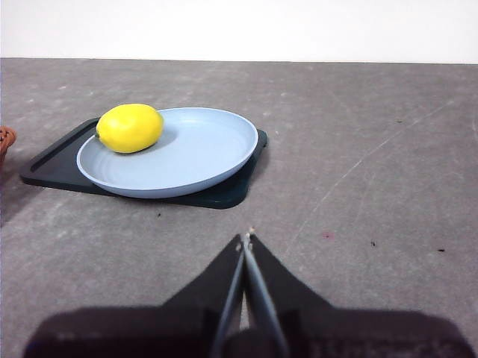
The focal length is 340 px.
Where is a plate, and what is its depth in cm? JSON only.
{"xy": [205, 145], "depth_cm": 41.9}
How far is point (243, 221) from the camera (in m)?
0.32
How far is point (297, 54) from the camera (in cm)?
73.2
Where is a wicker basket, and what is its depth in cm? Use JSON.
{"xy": [7, 133], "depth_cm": 35.1}
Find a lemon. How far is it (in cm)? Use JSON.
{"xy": [128, 128], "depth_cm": 37.9}
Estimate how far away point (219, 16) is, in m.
0.72
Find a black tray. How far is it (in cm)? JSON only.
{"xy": [52, 169], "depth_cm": 39.6}
